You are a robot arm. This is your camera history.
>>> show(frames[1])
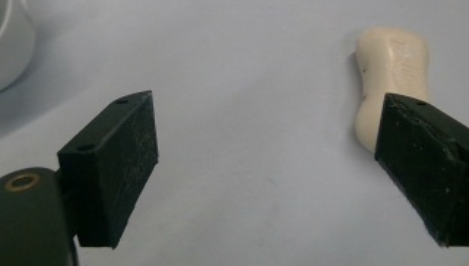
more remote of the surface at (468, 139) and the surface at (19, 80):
the surface at (19, 80)
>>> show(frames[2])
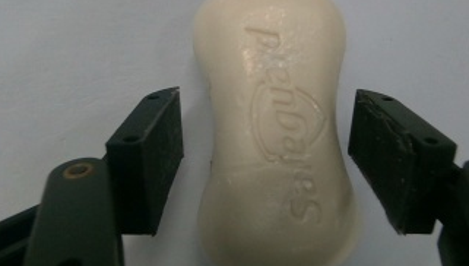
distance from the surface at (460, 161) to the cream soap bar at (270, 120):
9.1 cm
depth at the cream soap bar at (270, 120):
9.2 cm
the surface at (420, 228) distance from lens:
7.8 cm
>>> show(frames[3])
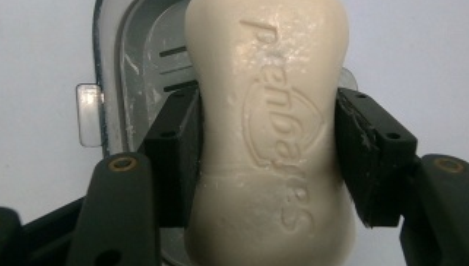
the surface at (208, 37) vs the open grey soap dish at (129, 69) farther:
the open grey soap dish at (129, 69)
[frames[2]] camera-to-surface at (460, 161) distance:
12.6 cm
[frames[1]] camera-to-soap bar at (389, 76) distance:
19.3 cm
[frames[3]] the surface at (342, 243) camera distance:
9.0 cm
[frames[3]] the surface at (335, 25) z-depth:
9.2 cm
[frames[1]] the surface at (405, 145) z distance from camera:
9.0 cm
